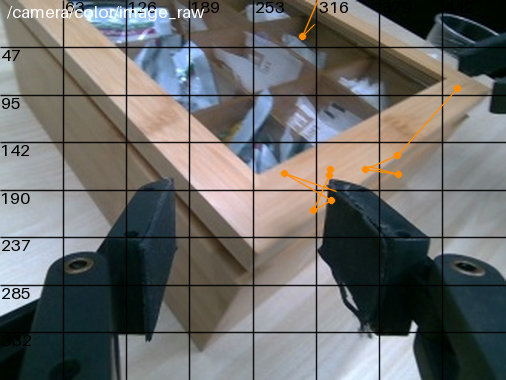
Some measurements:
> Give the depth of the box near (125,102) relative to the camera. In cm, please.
around 13.4 cm
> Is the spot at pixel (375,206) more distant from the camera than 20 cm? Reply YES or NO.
NO
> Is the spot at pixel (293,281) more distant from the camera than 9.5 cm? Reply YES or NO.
YES
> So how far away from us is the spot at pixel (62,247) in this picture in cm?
around 18.0 cm
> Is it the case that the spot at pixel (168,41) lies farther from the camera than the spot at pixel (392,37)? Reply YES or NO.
NO
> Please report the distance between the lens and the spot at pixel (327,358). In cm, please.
around 18.5 cm
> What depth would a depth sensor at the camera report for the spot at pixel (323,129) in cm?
around 21.9 cm
